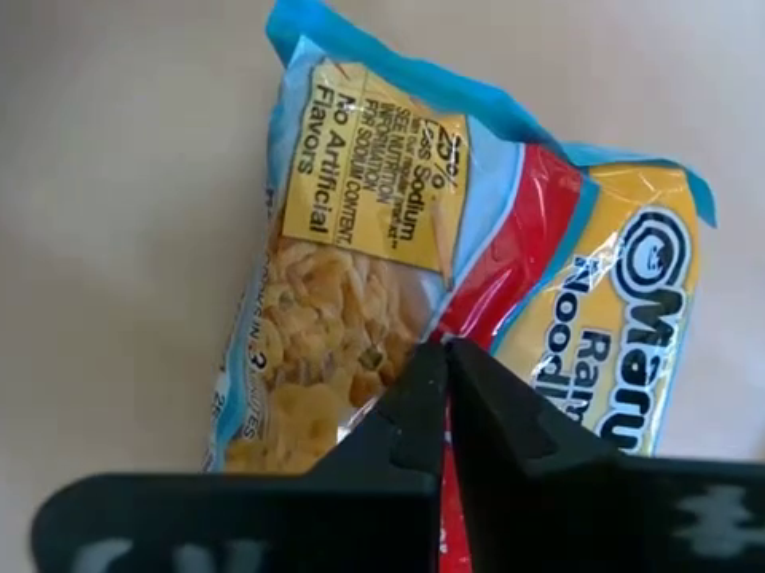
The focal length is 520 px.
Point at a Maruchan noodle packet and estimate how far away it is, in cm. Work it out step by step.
Location: (475, 229)
Edges: (268, 236), (692, 297)
Size in pixels = √((692 - 268)² + (297 - 236)²) = 428 px
Actual size ≈ 9.6 cm
Distance = focal length × actual size / size in pixels = 520 × 9.6 / 428 = 11.7 cm
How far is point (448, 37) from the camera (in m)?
0.137
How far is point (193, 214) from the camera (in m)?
0.126
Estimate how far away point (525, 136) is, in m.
0.116
